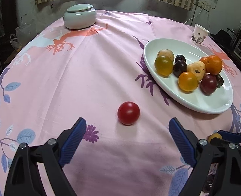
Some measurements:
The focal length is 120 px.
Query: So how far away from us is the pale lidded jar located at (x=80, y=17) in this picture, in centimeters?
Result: around 32.0 centimeters
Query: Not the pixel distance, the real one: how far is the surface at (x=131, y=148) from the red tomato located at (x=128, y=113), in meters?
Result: around 0.049 meters
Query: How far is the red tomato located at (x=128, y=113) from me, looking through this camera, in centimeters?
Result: around 15.4 centimeters
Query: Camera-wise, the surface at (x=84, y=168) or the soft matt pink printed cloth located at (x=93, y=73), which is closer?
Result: the surface at (x=84, y=168)
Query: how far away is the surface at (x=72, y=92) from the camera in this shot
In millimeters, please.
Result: around 190 millimeters
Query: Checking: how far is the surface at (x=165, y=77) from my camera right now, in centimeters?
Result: around 22.5 centimeters
